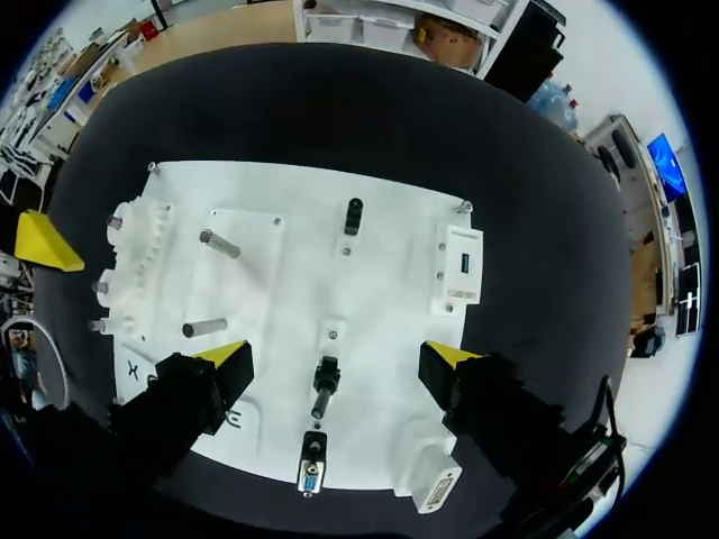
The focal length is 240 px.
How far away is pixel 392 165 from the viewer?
0.575 ft

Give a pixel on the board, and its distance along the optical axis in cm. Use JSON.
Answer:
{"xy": [282, 282], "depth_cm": 15.2}

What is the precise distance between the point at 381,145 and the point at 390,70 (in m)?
0.123

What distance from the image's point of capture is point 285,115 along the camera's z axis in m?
0.180

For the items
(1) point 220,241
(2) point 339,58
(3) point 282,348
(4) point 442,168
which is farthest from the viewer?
(2) point 339,58

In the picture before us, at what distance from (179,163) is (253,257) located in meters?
0.126

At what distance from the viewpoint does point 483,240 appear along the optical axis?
6.64 inches

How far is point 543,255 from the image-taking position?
170 millimetres

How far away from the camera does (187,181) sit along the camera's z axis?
161mm

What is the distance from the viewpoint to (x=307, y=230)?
0.520 ft

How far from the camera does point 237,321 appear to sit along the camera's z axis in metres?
0.144

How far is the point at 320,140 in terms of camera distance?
176 millimetres

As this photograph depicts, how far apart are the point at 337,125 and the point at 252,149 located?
76mm

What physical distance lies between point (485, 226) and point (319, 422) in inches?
7.77

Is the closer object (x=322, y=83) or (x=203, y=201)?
(x=203, y=201)

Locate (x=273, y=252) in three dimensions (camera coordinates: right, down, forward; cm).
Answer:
(-4.9, -0.7, 15.3)

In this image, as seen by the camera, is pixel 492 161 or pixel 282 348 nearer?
pixel 282 348

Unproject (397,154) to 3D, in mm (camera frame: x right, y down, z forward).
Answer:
(41, -89, 177)
